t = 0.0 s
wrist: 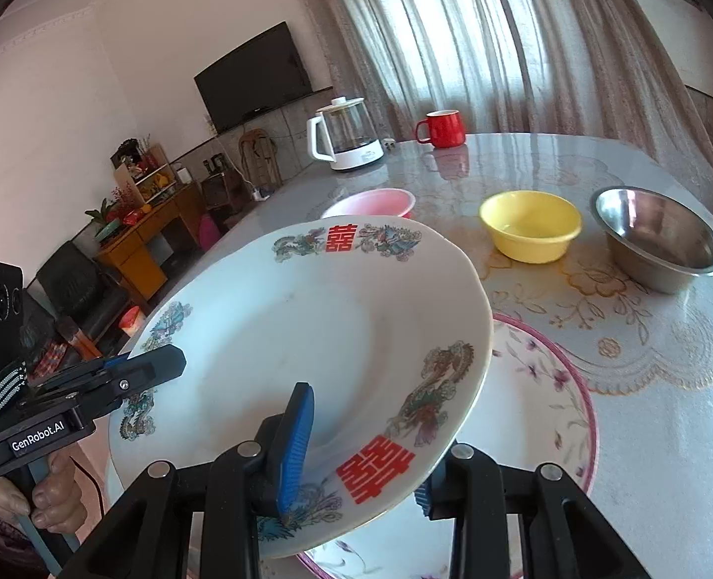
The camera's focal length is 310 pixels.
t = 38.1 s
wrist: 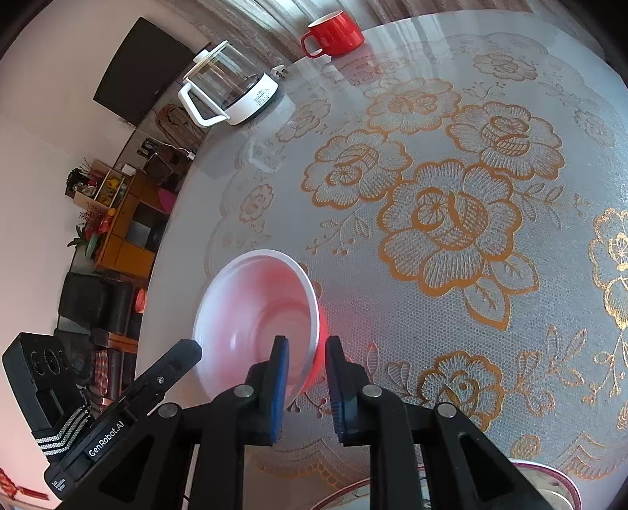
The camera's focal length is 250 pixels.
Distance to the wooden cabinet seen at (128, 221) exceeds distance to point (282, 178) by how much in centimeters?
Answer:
The wooden cabinet seen at (128, 221) is farther by 187.8 cm.
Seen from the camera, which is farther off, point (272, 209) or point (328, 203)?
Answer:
It's point (272, 209).
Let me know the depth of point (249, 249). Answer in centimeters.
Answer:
26.3 cm from the camera.
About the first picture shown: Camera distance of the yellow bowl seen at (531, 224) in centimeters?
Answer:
It's roughly 31.4 cm from the lens.
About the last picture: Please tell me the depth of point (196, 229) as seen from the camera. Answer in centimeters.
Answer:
Point (196, 229) sits about 36.0 cm away.
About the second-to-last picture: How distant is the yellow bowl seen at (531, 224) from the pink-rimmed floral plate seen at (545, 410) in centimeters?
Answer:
They're about 24.1 cm apart.
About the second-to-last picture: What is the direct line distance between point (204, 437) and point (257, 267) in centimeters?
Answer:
Estimated: 10.9 cm.
